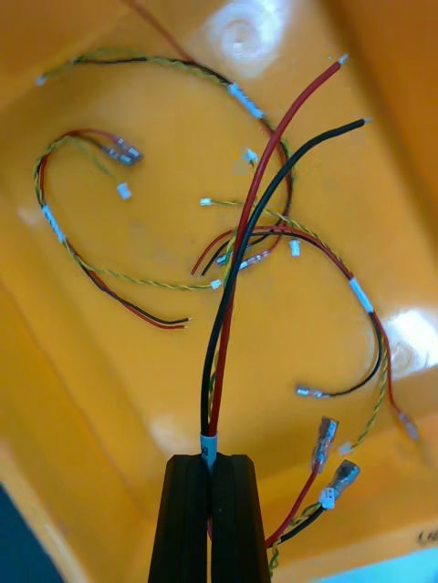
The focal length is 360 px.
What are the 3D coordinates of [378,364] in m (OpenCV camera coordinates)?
(0.104, 0.046, 0.223)

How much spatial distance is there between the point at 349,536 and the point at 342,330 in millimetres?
111

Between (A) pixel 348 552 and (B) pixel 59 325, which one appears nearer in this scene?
(A) pixel 348 552

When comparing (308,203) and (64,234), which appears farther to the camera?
(64,234)

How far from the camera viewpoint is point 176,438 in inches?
10.13

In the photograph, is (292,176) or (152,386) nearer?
(292,176)

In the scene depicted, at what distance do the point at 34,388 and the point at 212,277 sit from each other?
0.461 ft

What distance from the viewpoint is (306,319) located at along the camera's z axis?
225 mm

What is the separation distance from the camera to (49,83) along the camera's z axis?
21.7 cm

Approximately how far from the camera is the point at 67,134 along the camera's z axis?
22.1 centimetres

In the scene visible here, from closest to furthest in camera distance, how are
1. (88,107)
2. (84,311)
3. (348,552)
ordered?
(348,552) < (88,107) < (84,311)

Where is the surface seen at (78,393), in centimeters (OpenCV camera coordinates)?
(-9.7, 7.5, 26.2)

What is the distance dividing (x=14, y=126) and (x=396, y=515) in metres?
0.315

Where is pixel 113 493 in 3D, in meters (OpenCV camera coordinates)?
(-0.071, 0.147, 0.259)

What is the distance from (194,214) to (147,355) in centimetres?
10.1

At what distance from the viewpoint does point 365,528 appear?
18.6 centimetres

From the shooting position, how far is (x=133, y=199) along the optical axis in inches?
8.84

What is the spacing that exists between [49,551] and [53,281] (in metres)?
0.166

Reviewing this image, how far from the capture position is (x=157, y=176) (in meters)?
0.219

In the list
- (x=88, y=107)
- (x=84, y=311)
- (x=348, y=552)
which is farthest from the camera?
(x=84, y=311)

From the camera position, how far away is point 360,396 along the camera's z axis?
0.754 ft

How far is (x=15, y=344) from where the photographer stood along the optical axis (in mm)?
240

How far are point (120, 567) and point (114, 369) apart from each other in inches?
5.03
